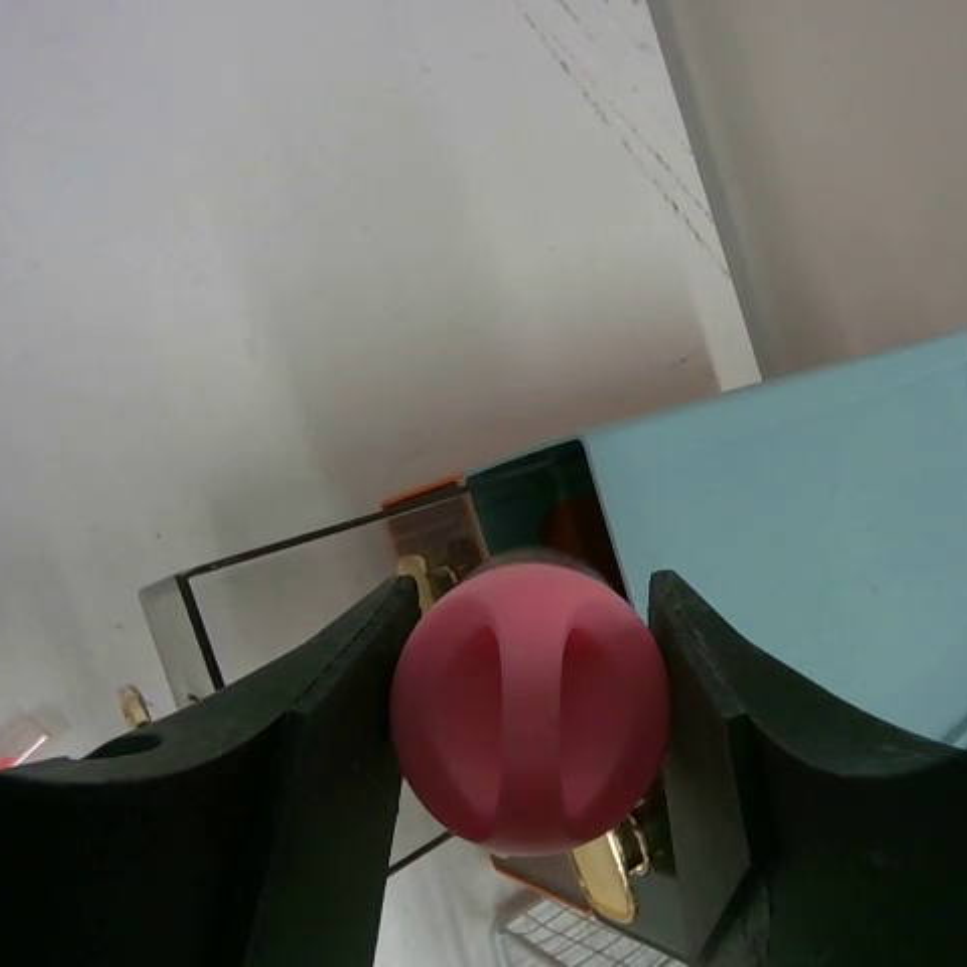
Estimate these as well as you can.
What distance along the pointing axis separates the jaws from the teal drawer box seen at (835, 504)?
Something like 0.091 m.
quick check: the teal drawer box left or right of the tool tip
I'd say right.
